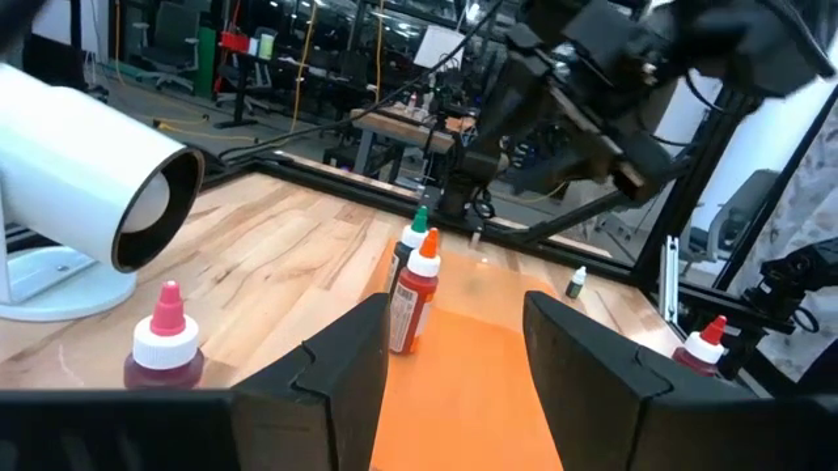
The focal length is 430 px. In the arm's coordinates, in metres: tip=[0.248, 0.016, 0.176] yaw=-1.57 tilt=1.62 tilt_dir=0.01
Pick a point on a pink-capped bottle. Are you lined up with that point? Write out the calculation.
Pink-capped bottle: at (164, 347)
Where the gripper would land if lowered straight down: below the image
Gap right in the image ≈ -0.111 m
Gap up in the image ≈ 0.076 m
Image right, in the arm's axes = (cos(yaw), sin(yaw)) = (cos(-1.57), sin(-1.57)) = (0.001, -1.000)
Image up, in the arm's axes = (-sin(yaw), cos(yaw)) = (1.000, 0.001)
Move = gap right · image right + gap up · image up = -0.111 · (0.001, -1.000) + 0.076 · (1.000, 0.001) = (0.076, 0.111) m
New position = tip + move = (0.248, 0.016) + (0.076, 0.111) = (0.324, 0.127) m
Distance to move = √(0.076² + 0.111²) = 0.135 m
Lined up (within 0.02 m)? 0.135 ≥ 0.02, so no
